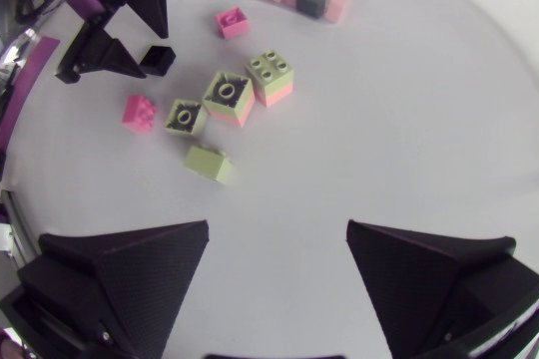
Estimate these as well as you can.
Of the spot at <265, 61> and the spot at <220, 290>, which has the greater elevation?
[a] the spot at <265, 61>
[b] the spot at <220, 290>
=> a
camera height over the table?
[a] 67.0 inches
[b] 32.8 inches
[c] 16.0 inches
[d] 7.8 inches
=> d
